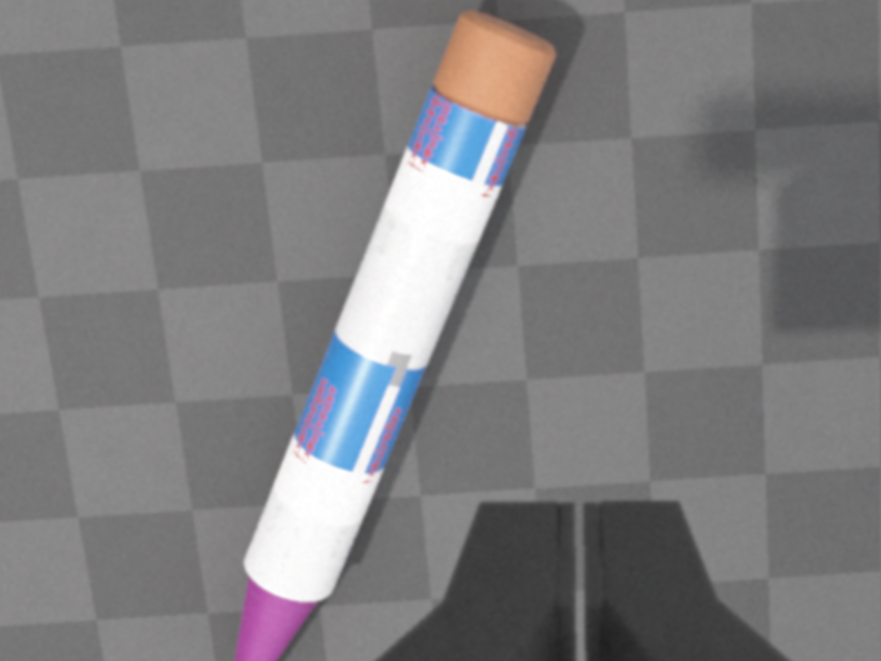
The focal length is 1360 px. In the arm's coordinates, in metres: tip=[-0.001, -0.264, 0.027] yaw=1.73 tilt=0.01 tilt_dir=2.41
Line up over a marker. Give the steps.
Marker: pixel (386, 332)
Spot straight below the gripper: (574, 356)
Error right in the image ≈ -0.030 m
Error up in the image ≈ 0.010 m
Image right, in the arm's axes = (cos(yaw), sin(yaw)) = (cos(1.73), sin(1.73)) = (-0.159, 0.987)
Image up, in the arm's axes = (-sin(yaw), cos(yaw)) = (-0.987, -0.159)
Move = error right · image right + error up · image up = -0.030 · (-0.159, 0.987) + 0.010 · (-0.987, -0.159) = (-0.005, -0.031) m
Goal = tip + move = (-0.001, -0.264) + (-0.005, -0.031) = (-0.006, -0.295) m
Distance to move = √((-0.005)² + (-0.031)²) = 0.031 m
Lined up already (within 0.02 m)? 0.031 ≥ 0.02, so no
